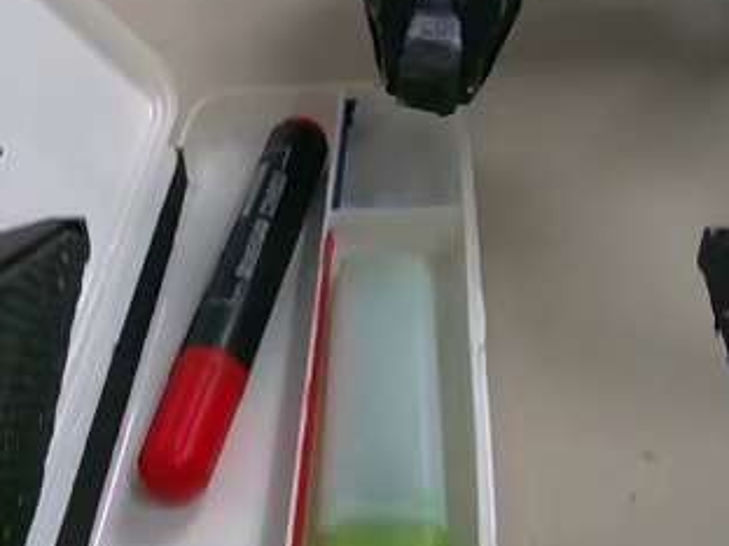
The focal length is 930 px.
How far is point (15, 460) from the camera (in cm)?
8.1
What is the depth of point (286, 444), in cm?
21.0
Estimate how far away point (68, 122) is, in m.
0.251
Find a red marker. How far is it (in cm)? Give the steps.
Location: (237, 306)
Edge pixels: (201, 298), (267, 323)
Size in pixels = √((267 − 201)² + (323 − 298)²) = 71 px
Real size ≈ 1.7 cm
Distance from the camera = focal length × real size ÷ size in pixels = 930 × 1.7 ÷ 71 = 22.3 cm
